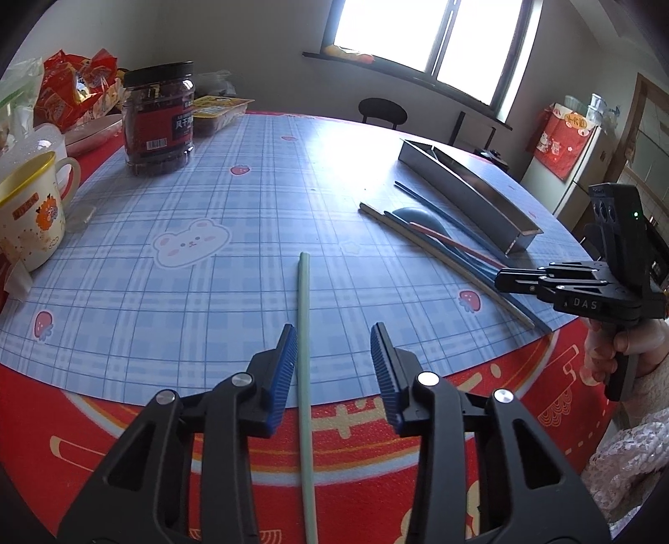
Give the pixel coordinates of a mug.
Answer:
[29, 217]

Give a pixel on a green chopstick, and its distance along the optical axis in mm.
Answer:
[304, 355], 144 mm

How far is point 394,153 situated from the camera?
0.463 meters

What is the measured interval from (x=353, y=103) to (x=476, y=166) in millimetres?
865

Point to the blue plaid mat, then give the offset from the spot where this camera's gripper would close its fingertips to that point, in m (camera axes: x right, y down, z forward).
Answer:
[209, 209], offset (-0.119, -0.091, 0.090)

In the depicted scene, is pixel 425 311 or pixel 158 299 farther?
pixel 425 311

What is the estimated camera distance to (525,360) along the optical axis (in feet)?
0.559

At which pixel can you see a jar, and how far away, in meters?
[158, 119], 0.203 meters

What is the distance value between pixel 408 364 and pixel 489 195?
403 mm

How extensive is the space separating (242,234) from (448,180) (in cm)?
30.9

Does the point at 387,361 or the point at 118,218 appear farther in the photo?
the point at 118,218

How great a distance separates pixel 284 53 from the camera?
2.952 feet

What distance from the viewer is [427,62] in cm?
114.6

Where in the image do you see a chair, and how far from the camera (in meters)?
(382, 111), 1.078 meters

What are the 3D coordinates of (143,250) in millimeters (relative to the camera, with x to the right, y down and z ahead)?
(-155, -14, 167)

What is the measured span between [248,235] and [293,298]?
74mm

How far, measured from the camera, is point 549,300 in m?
0.155

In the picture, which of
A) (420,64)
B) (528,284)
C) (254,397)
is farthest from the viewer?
(420,64)

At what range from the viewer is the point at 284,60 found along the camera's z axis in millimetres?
926

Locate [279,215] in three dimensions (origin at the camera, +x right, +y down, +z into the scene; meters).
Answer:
(-0.051, -0.050, 0.234)

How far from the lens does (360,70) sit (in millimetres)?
1042

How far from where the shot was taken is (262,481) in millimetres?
88
